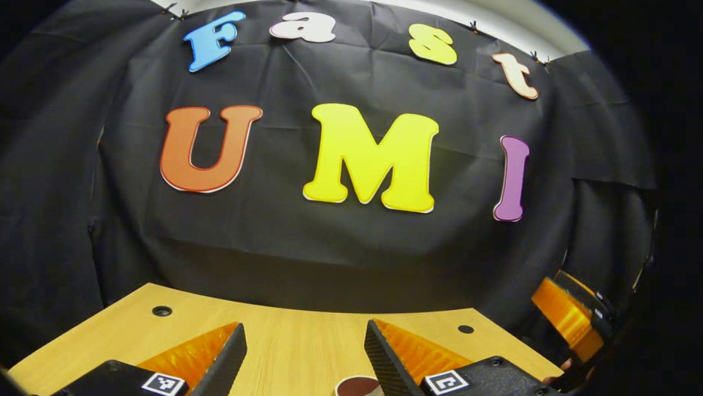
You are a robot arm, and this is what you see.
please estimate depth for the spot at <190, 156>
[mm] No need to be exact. 531 mm
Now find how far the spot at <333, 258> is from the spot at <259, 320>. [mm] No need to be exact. 246 mm
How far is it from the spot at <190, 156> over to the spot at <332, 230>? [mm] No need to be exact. 439 mm
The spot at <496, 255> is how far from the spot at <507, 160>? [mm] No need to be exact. 331 mm
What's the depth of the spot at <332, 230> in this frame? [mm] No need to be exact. 576 mm
